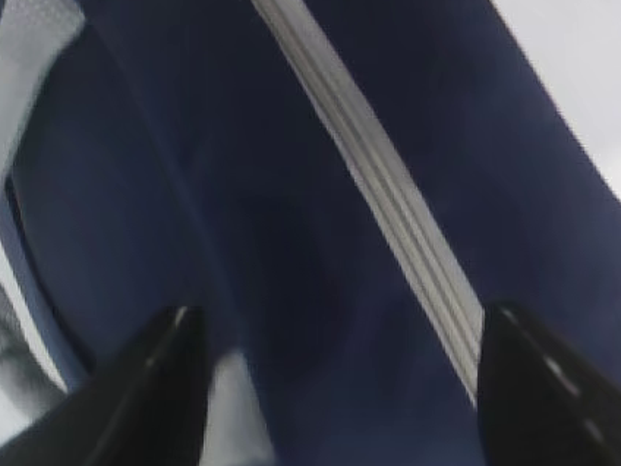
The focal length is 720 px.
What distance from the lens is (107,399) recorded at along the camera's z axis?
0.293ft

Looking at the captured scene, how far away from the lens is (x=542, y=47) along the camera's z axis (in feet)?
1.45

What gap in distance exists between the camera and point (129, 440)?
8.4cm

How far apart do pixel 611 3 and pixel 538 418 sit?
437 millimetres

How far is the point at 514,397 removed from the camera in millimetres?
102

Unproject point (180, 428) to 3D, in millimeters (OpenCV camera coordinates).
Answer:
(-18, 27, 105)

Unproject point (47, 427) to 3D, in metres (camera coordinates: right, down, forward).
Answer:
(-0.029, 0.021, 0.084)

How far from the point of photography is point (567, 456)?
0.08 metres

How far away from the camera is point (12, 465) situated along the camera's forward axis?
77 mm

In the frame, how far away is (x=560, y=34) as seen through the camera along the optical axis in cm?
44.5

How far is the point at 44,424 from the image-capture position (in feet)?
0.28

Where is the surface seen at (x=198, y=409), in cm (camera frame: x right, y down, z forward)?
(-1.7, 2.7, 11.5)

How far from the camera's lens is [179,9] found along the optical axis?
0.15m
